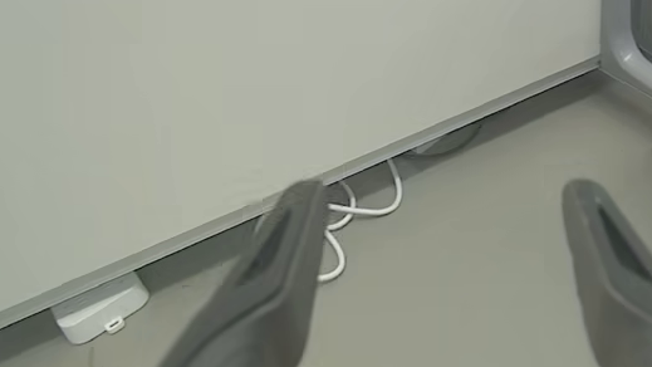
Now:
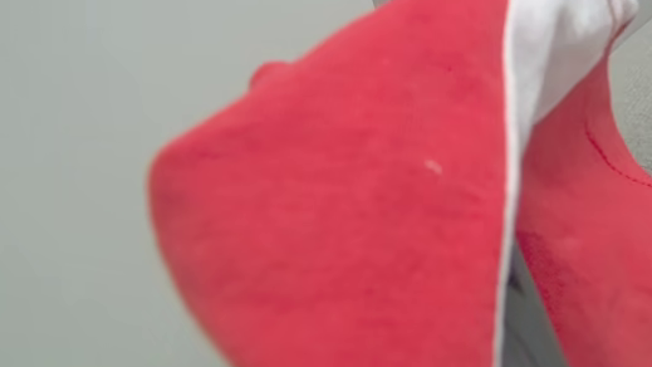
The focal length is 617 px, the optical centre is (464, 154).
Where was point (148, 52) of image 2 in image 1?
out of view
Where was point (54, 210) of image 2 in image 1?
out of view
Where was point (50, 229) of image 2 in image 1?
out of view
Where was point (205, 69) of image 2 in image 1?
out of view
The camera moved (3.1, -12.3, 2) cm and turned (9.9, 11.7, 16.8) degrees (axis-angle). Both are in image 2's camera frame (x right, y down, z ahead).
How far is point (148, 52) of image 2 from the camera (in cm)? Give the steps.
Match in image 1: out of view, so can't triangulate
Estimated depth: about 53.5 cm
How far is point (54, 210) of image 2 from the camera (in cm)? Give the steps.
Match in image 1: out of view, so can't triangulate
Estimated depth: about 50.6 cm
